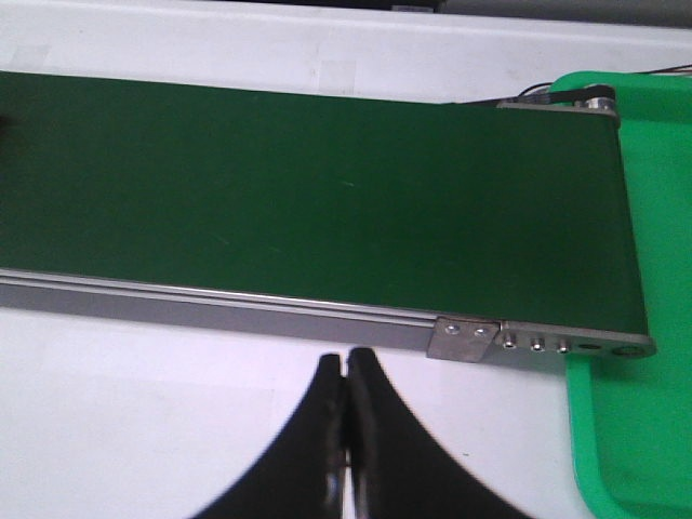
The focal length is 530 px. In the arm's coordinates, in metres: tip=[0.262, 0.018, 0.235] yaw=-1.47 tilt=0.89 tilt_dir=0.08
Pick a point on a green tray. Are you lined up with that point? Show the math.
Green tray: at (630, 406)
Where the gripper would land if lowered straight down: (351, 496)
Offset right in the picture ≈ 0.172 m
Offset up in the picture ≈ 0.048 m
Picture right, in the arm's axes = (cos(yaw), sin(yaw)) = (cos(-1.47), sin(-1.47)) = (0.101, -0.995)
Picture up, in the arm's axes = (-sin(yaw), cos(yaw)) = (0.995, 0.101)
Move = offset right * picture right + offset up * picture up = 0.172 * (0.101, -0.995) + 0.048 * (0.995, 0.101) = (0.065, -0.166) m
New position = tip + move = (0.262, 0.018) + (0.065, -0.166) = (0.327, -0.148) m
Distance to move = sqrt(0.065^2 + (-0.166)^2) = 0.178 m
Lined up (within 0.02 m)? 0.178 >= 0.02, so no
